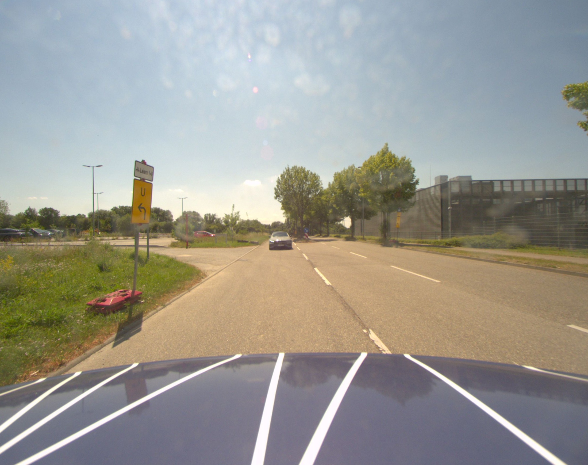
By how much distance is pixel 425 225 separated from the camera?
3640 cm

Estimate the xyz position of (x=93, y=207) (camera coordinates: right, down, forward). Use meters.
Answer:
(-27.29, -3.44, 31.57)

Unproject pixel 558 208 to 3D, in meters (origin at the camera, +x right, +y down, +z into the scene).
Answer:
(32.07, -3.00, 31.36)

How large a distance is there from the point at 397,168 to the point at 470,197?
57.5ft

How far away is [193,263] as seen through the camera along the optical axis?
1203cm

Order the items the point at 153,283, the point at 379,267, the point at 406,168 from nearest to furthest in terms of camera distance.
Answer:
the point at 153,283 < the point at 379,267 < the point at 406,168

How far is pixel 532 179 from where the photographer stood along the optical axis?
1224 inches

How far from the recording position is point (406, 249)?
1645cm

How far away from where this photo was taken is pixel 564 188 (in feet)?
103

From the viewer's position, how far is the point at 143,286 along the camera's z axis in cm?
637

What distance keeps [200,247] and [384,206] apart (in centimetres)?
1591

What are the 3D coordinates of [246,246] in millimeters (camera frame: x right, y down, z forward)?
(-4731, 1342, 23836)

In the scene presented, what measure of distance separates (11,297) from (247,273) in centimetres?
630

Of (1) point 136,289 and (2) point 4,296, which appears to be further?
(1) point 136,289

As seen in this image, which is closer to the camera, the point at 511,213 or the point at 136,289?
the point at 136,289

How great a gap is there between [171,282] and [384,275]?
7036 mm

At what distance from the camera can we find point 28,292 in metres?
4.97

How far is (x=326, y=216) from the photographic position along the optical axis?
5076 cm

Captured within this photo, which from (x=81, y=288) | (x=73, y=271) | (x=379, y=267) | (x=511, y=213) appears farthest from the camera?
(x=511, y=213)

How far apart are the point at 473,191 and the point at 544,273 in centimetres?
2773

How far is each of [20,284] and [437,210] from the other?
38.1 m

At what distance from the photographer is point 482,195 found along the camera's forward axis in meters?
30.9

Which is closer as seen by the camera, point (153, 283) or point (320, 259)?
point (153, 283)
